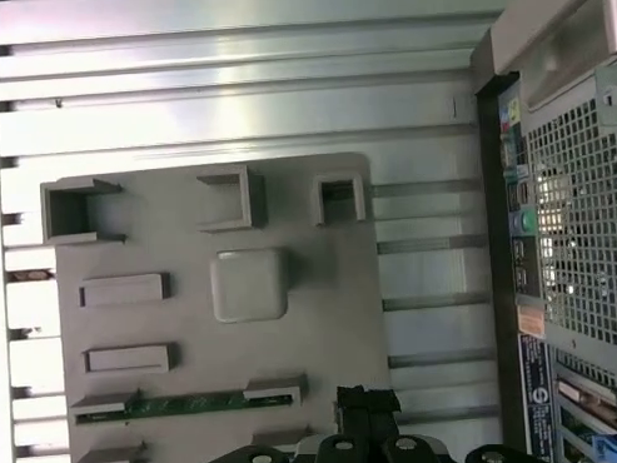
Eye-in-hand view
**What depth does the camera see point 334,273 at? [cm]**
33.8 cm

**How far is point 560,134 from where the picture was taken? [cm]**
24.5 cm

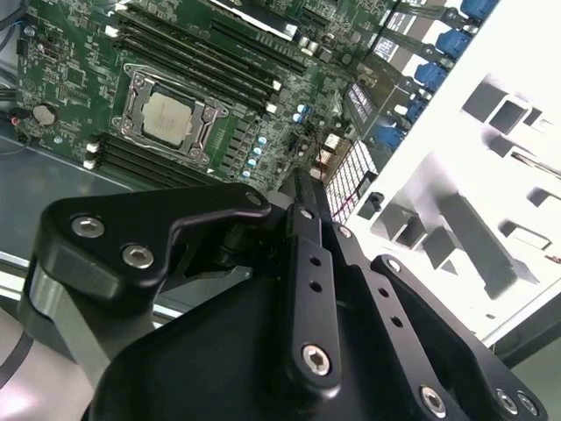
**What depth does the camera see point 398,97 at? [cm]**
21.6 cm

**How far is point 222,267 from where the picture was taken? [cm]**
11.1 cm

